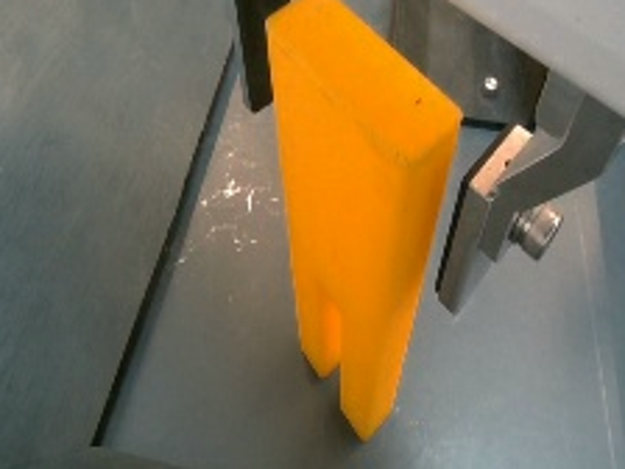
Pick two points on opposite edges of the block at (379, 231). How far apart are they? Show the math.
True size ≈ 13.0 cm
Edge pixels: (358, 19), (396, 397)
Size in pixels = √((396 − 358)² + (397 − 19)²) = 380 px
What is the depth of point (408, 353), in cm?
23.5
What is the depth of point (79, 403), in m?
0.21
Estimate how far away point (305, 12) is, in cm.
11.5
